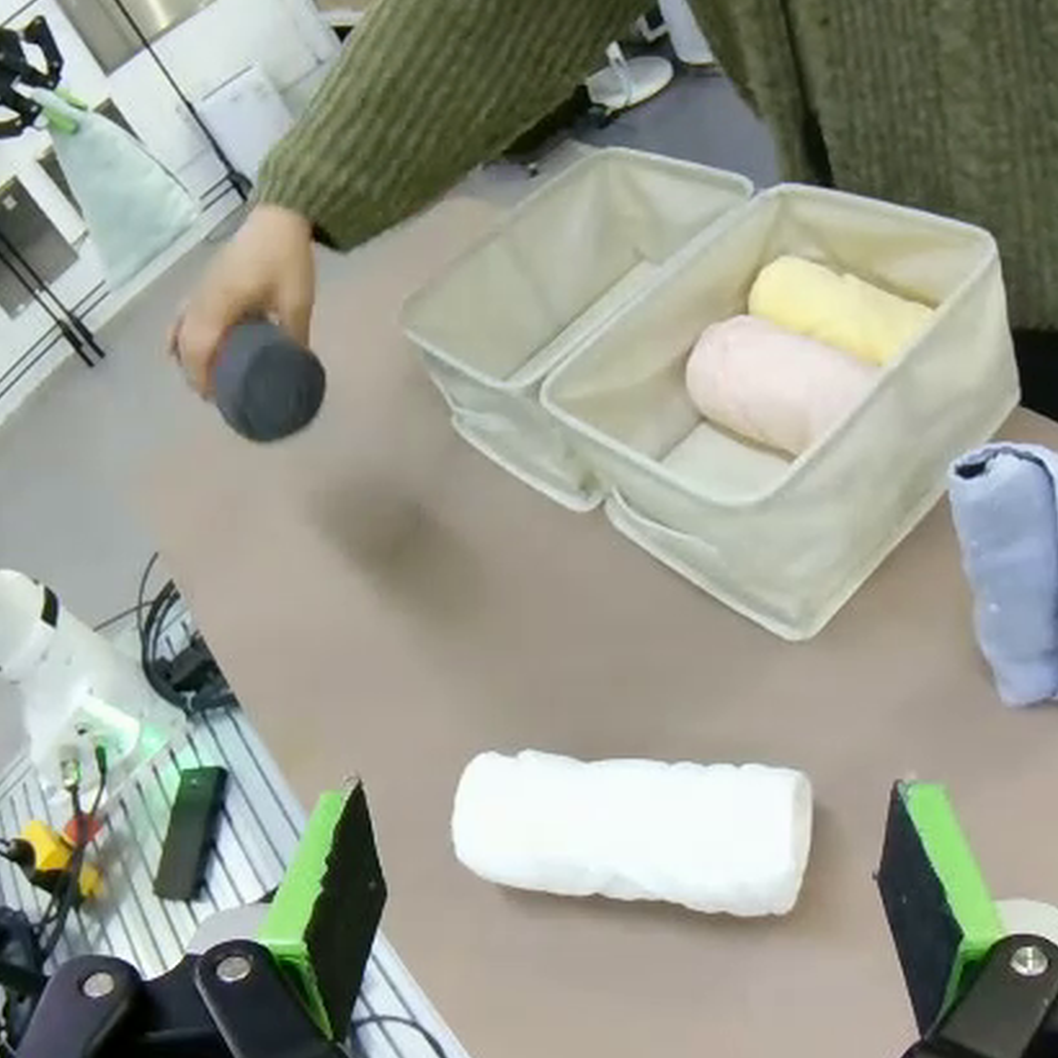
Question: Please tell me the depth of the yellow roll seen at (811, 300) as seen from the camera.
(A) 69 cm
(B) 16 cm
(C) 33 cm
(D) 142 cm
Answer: (A) 69 cm

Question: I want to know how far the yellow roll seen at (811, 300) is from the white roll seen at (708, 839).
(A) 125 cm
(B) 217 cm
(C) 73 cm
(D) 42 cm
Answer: (D) 42 cm

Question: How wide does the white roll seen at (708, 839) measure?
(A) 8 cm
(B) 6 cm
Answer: (A) 8 cm

